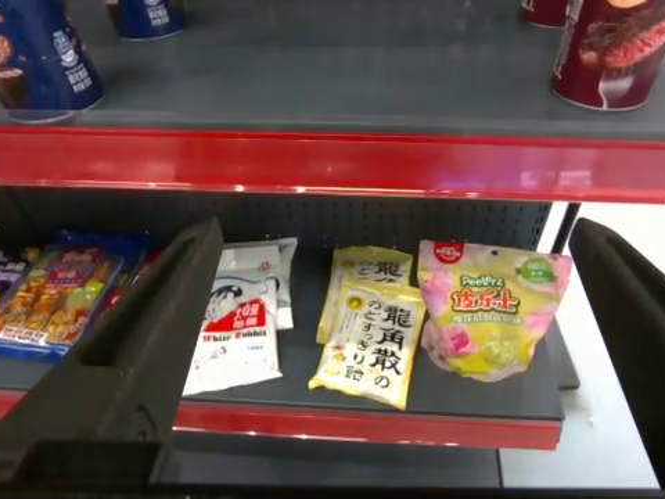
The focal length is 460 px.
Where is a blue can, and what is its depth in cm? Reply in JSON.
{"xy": [28, 56], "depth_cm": 27.5}
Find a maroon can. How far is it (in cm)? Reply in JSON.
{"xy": [617, 49], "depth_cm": 28.3}
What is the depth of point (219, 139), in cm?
29.8
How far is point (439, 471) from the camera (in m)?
0.938
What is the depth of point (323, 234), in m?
0.787
